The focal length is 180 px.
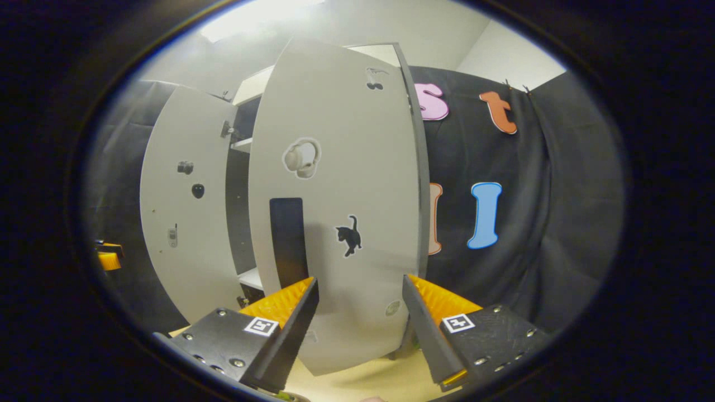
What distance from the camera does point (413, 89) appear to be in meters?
0.258

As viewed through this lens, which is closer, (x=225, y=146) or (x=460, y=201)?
(x=225, y=146)

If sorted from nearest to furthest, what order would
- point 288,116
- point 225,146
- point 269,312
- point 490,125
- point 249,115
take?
point 269,312 < point 288,116 < point 225,146 < point 249,115 < point 490,125

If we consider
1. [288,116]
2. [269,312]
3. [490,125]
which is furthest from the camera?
[490,125]

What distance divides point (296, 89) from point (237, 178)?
1.252 feet

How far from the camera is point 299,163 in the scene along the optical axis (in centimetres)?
18.3

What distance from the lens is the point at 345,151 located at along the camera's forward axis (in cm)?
21.0

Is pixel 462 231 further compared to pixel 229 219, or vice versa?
pixel 462 231

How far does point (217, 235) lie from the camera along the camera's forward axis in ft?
1.142

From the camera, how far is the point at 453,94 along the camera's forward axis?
1.783ft

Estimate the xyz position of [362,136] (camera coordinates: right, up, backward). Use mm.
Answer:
(5, 103, -219)

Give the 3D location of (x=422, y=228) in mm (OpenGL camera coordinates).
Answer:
(101, -40, -266)

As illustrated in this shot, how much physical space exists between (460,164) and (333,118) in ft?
1.832

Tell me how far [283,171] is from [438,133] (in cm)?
61.5

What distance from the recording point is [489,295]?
57.6 centimetres

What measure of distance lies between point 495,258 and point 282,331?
2.684 feet

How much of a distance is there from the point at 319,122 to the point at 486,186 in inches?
25.82

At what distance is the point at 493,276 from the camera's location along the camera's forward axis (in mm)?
569

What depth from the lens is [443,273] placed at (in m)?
0.622

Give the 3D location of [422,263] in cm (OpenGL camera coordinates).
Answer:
(10.6, -10.8, -26.9)

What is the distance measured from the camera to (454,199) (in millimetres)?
591

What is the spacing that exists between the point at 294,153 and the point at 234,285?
474mm

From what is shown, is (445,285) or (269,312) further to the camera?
(445,285)
